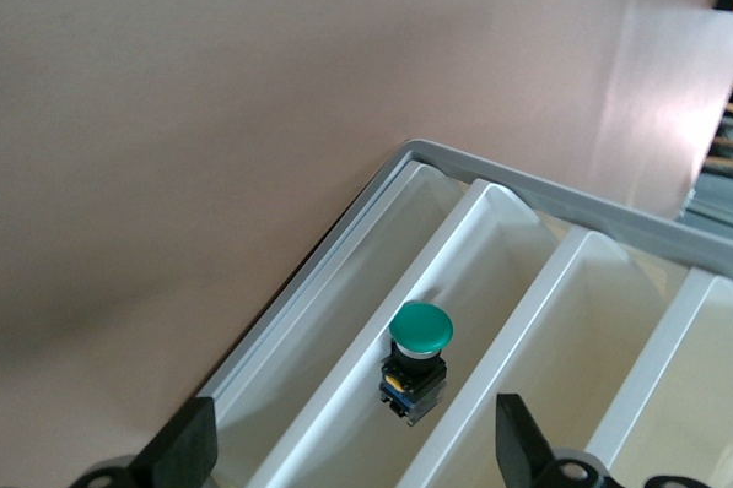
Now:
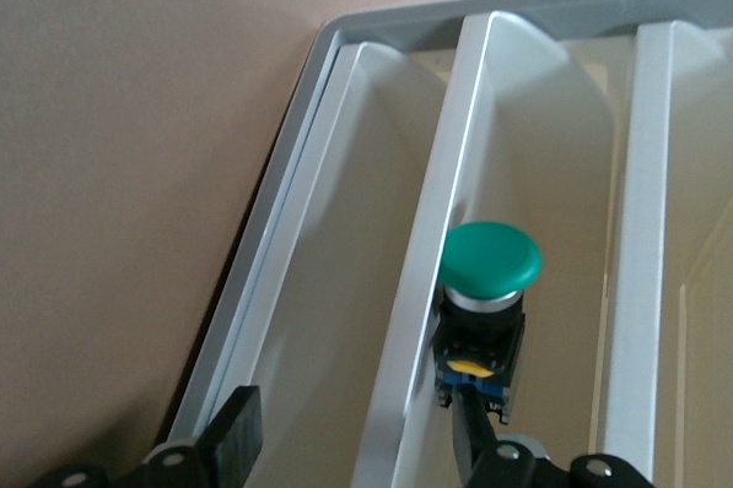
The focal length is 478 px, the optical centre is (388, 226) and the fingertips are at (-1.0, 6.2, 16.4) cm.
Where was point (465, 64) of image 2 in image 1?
[463, 206]
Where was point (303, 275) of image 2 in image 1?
[335, 291]
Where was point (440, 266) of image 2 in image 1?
[392, 319]
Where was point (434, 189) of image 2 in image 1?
[410, 275]
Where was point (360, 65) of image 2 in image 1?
[417, 176]
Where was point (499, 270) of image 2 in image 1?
[419, 336]
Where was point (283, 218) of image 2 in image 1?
[335, 255]
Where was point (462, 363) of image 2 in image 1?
[391, 379]
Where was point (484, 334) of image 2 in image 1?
[409, 368]
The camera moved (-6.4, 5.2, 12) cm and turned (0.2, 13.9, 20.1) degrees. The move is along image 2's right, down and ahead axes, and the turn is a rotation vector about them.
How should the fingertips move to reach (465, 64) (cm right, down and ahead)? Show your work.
In image 1: (463, 206)
Lens distortion: small
Corrected for the turn = (463, 206) rotated by (-0.2, -13.9, -20.1) degrees = (338, 204)
Disparity in y = 204 − 64 = 140 px
Pixels from centre = 204 − 226 = -22 px
Depth = (focal length × move down − pixels from centre × move ahead) / disparity = (478 × 5.2 − (-22) × 12) / 140 = (2485.6 − (-264)) / 140 = 2749.6 / 140 = 19.6 cm
Right of the camera = (x − centre x) × depth / focal length = (465 − 388) × 19.6 / 478 = 3.2 cm
Down from the camera = (y − centre y) × depth / focal length = (64 − 226) × 19.6 / 478 = -6.6 cm
Offset = (right, down, depth) − fingertips = (3.2, -6.6, 19.6) − (-1.0, 6.2, 16.4) = (4.2, -12.8, 3.2) cm
Between the fingers? no
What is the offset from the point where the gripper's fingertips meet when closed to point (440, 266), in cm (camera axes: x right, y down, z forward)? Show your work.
In image 1: (392, 319)
Lens distortion: small
Corrected for the turn = (392, 319) rotated by (-0.2, -13.9, -20.1) degrees = (310, 336)
Disparity in x = 310 − 440 = -130 px
Pixels from centre = 310 − 388 = -78 px
Depth = (focal length × move right − pixels from centre × move ahead) / disparity = (478 × (-6.4) − (-78) × 12) / (-130) = (-3059.2 − (-936)) / (-130) = -2123.2 / (-130) = 16.3 cm
Right of the camera = (x − centre x) × depth / focal length = (440 − 388) × 16.3 / 478 = 1.8 cm
Down from the camera = (y − centre y) × depth / focal length = (266 − 226) × 16.3 / 478 = 1.4 cm
Offset = (right, down, depth) − fingertips = (1.8, 1.4, 16.3) − (-1.0, 6.2, 16.4) = (2.8, -4.8, -0.1) cm
Between the fingers? no
